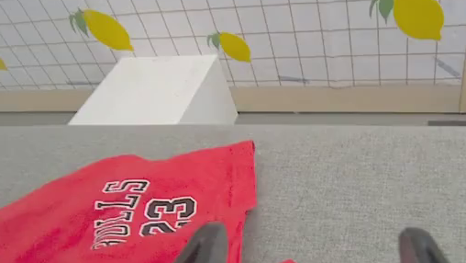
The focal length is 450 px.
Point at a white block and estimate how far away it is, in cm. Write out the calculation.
Location: (160, 90)
Edges: (93, 91), (228, 89)
Size in pixels = sqrt((228 - 93)^2 + (91 - 89)^2) = 135 px
True size: about 25.4 cm
Distance from the camera = focal length * true size / size in pixels = 450 * 25.4 / 135 = 84.7 cm
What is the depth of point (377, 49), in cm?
78.3
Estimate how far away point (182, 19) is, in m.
0.828
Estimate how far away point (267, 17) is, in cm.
78.7
